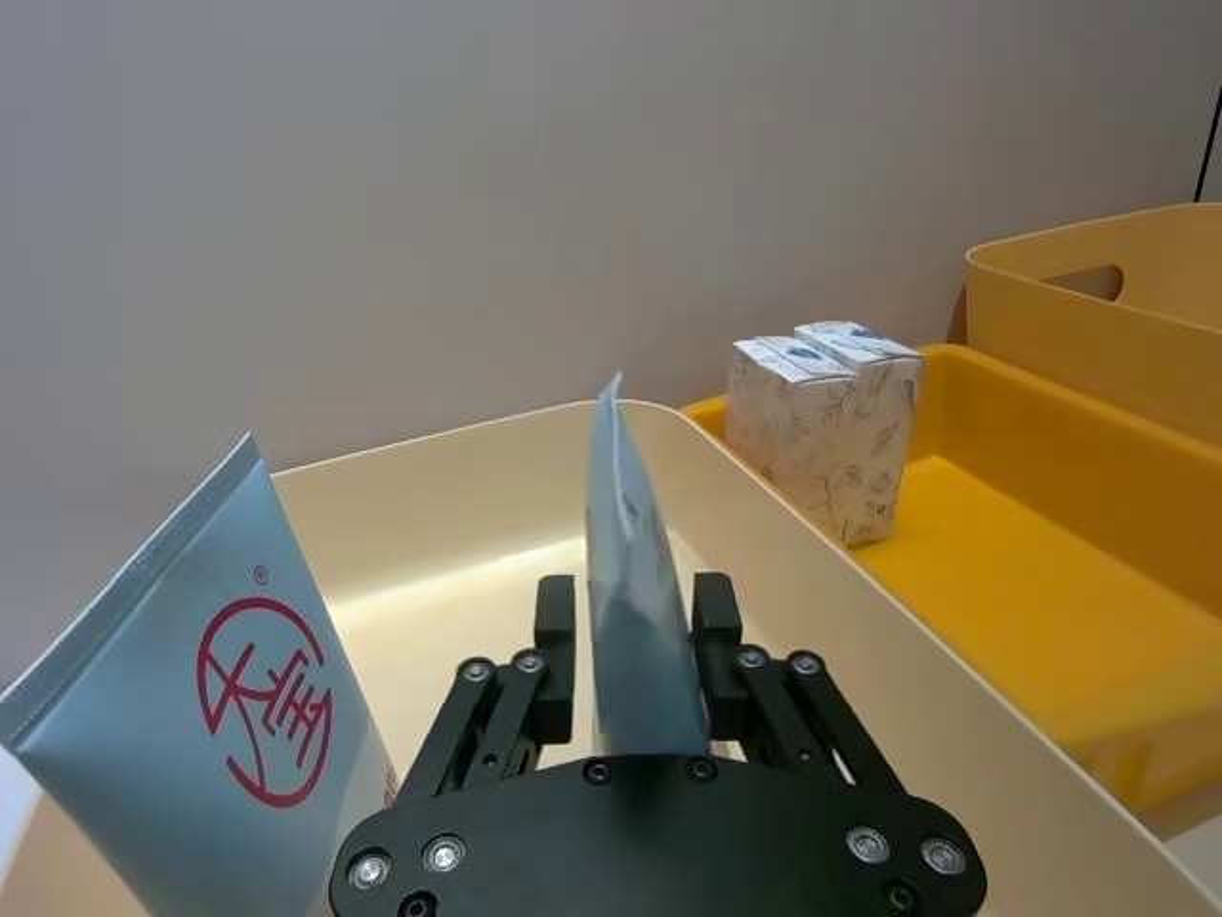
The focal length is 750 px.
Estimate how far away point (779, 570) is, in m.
0.30
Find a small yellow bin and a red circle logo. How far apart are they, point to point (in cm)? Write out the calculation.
Small yellow bin: at (1135, 342), depth ≈ 32.3 cm
Red circle logo: at (260, 667), depth ≈ 13.6 cm
Gap in the image plane ≈ 30.6 cm
Depth gap = 32.3 - 13.6 = 18.7 cm
Straight-line distance = sqrt(gap in the image plane^2 + depth gap^2) = sqrt(30.6^2 + 18.7^2) = 35.9 cm
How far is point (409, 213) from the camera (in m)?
0.33
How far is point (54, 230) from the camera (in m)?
0.29
